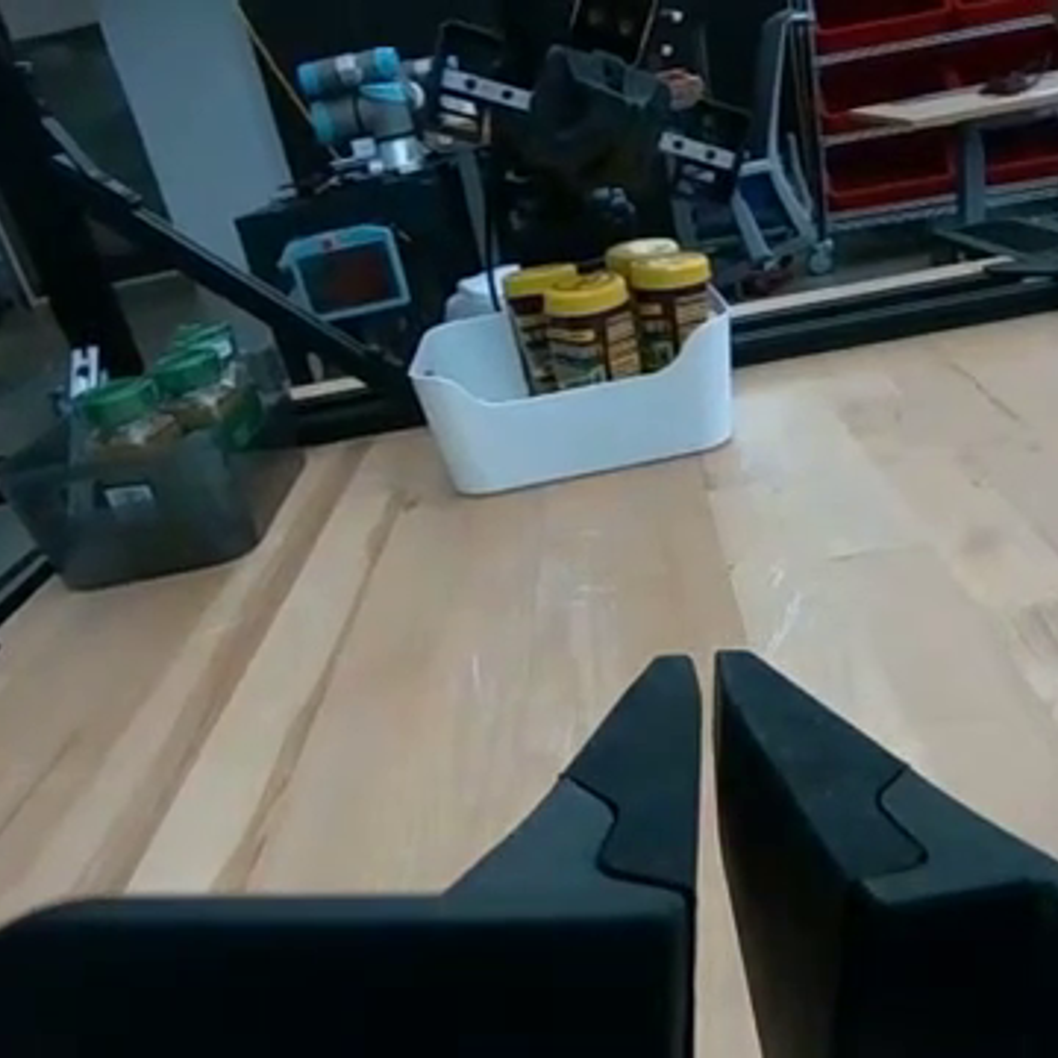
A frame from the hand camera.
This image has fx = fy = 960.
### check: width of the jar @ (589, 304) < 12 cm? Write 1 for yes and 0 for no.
1

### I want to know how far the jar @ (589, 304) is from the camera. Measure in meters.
0.544 m, roughly.

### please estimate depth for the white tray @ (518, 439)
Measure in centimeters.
I'd estimate 57.0 cm.

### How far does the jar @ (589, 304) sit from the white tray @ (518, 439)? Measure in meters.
Best guess: 0.090 m.

